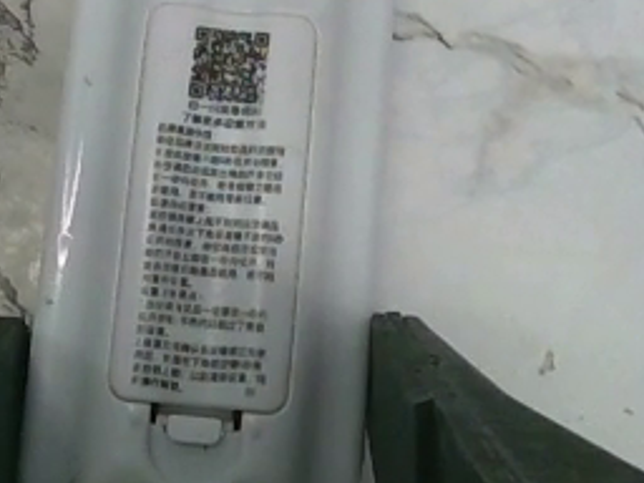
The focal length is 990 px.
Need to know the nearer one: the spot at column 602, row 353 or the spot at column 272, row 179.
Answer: Looks like the spot at column 272, row 179.
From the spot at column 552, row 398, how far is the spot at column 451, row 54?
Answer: ~2.3in
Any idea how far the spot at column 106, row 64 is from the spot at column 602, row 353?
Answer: Straight line: 3.6in.
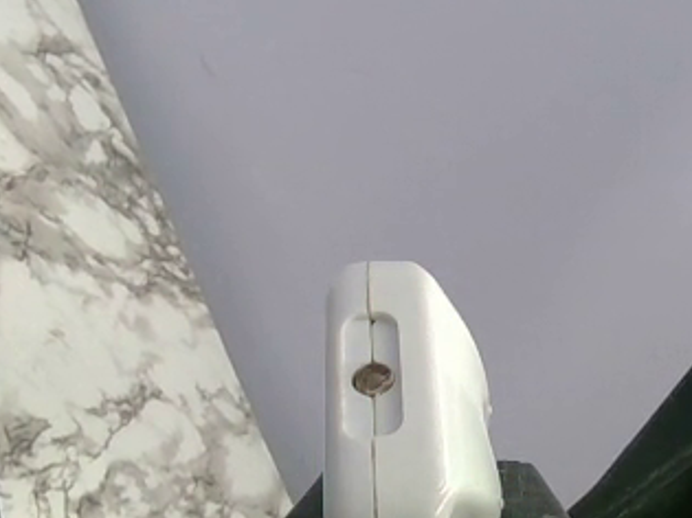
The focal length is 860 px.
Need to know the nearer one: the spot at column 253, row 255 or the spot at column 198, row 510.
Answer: Looks like the spot at column 198, row 510.
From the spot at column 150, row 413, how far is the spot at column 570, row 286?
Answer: ~14.6in
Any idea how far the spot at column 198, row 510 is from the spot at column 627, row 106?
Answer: Straight line: 19.0in.
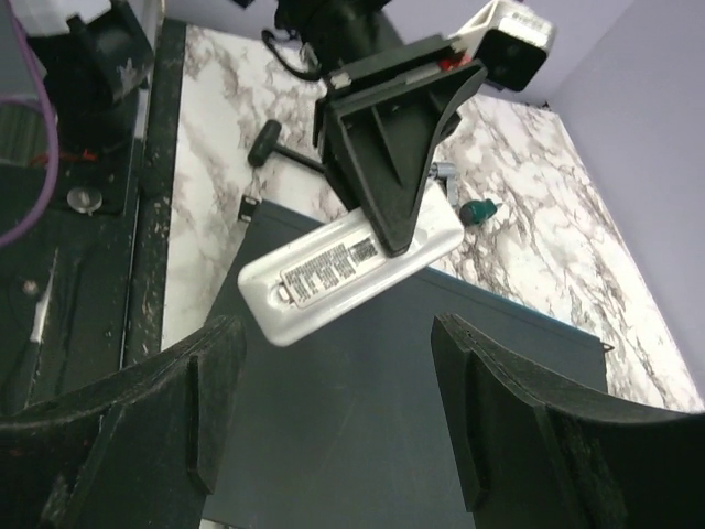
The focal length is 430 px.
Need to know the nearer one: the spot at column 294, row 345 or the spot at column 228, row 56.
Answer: Looks like the spot at column 294, row 345.
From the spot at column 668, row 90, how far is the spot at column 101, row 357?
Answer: ~33.9in
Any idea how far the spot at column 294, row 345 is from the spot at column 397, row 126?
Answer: Straight line: 8.7in.
